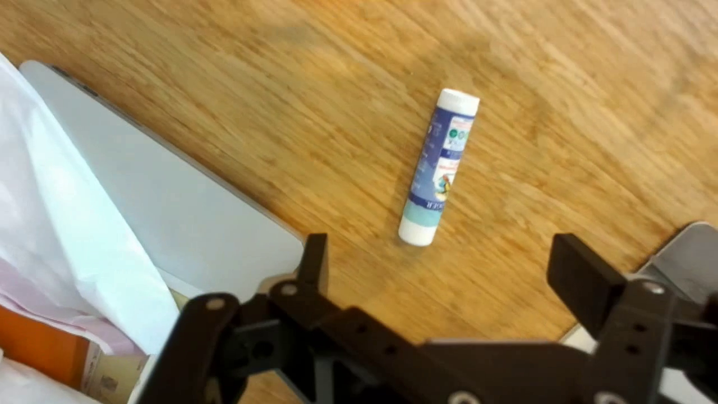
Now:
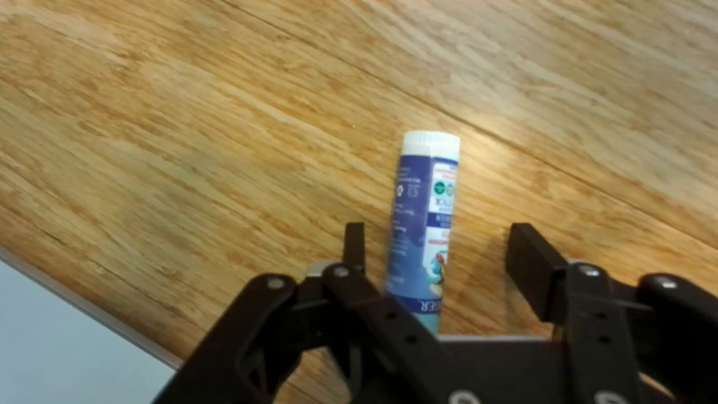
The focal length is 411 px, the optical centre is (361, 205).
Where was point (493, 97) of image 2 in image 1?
[516, 68]
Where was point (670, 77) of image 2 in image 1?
[642, 72]
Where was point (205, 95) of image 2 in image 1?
[300, 30]
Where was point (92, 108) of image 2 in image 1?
[208, 26]
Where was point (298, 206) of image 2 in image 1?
[363, 125]
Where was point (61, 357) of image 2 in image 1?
[198, 205]
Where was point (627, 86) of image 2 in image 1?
[611, 74]
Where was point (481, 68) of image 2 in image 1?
[512, 43]
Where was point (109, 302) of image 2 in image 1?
[224, 173]
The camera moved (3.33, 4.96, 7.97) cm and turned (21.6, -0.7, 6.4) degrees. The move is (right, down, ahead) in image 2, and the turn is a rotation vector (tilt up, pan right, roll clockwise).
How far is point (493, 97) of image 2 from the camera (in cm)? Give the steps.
Match in image 1: (516, 68)
Lens distortion: small
Corrected for the turn = (516, 68) rotated by (-21.6, 0.7, -6.4) degrees = (506, 212)
Parallax in y = 212 - 97 = 115 px
Pixels from centre = 212 - 205 = 7 px
Depth = (focal length × move down - pixels from centre × move ahead) / parallax = (411 × 4.96 - 7 × 7.97) / 115 = (2038.56 - 55.79) / 115 = 1982.77 / 115 = 17.2 cm
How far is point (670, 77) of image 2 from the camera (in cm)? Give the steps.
Match in image 1: (642, 72)
Lens distortion: small
Corrected for the turn = (642, 72) rotated by (-21.6, 0.7, -6.4) degrees = (625, 202)
Parallax in y = 202 - 77 = 125 px
Pixels from centre = 202 - 205 = -3 px
Depth = (focal length × move down - pixels from centre × move ahead) / parallax = (411 × 4.96 - (-3) × 7.97) / 125 = (2038.56 - (-23.91)) / 125 = 2062.47 / 125 = 16.5 cm
